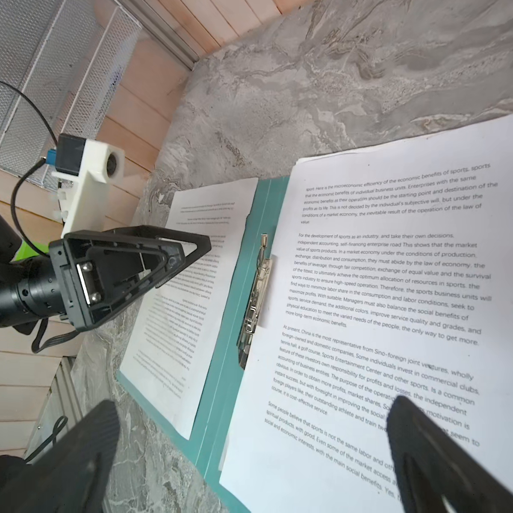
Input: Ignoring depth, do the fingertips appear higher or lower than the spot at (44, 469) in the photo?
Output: Higher
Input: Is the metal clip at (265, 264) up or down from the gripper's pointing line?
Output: Down
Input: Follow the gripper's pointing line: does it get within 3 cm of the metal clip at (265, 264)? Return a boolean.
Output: False
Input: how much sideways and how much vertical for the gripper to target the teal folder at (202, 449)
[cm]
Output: 4.3 cm left, then 21.6 cm down
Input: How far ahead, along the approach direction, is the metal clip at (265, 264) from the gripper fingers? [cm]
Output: 20.8 cm
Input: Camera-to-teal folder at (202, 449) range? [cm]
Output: 29.6 cm
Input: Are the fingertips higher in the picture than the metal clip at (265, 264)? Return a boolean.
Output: False
